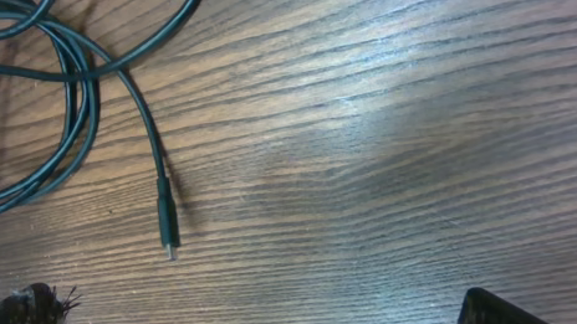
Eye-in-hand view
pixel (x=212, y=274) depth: 0.21 m
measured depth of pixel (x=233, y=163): 0.20 m
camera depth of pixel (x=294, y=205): 0.19 m
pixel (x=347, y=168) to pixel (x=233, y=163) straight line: 0.06 m
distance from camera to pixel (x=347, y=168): 0.18 m
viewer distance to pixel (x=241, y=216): 0.20 m
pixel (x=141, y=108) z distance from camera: 0.20 m
